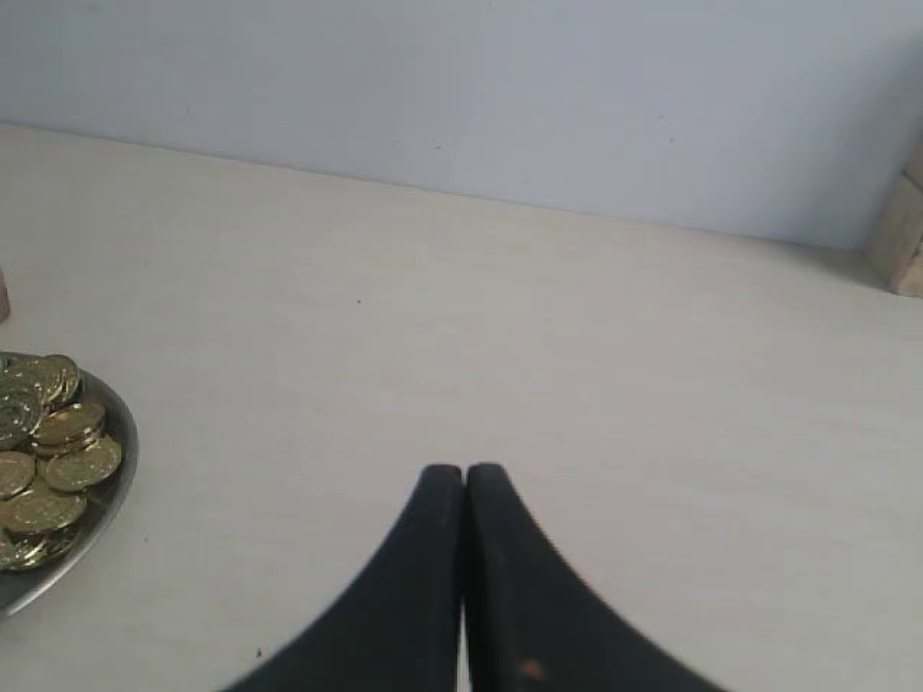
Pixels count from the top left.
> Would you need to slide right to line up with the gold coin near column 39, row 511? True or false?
false
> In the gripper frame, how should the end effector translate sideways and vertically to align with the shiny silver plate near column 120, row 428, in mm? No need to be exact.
left by 169 mm, down by 104 mm
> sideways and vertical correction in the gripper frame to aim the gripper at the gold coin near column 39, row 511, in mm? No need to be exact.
left by 183 mm, down by 116 mm
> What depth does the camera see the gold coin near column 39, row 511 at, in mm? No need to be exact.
about 314 mm
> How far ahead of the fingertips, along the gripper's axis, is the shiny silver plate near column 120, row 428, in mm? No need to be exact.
about 217 mm
